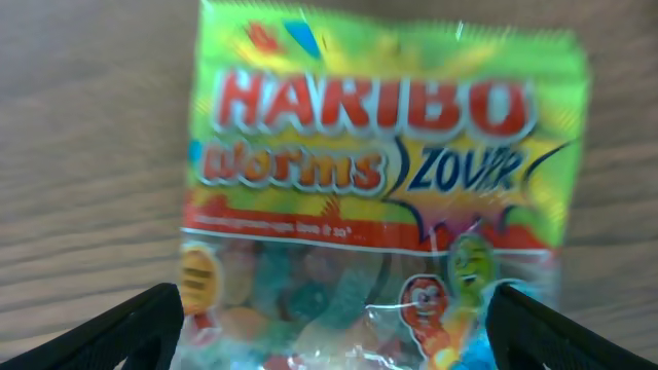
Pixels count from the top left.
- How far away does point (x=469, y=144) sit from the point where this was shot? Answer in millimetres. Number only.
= 121
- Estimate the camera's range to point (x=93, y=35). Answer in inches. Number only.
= 5.8
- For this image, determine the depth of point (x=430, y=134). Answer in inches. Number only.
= 4.8
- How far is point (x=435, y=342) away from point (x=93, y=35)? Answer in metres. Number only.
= 0.191
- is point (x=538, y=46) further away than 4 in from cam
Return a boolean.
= true
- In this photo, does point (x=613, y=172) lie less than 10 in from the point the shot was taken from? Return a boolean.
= true
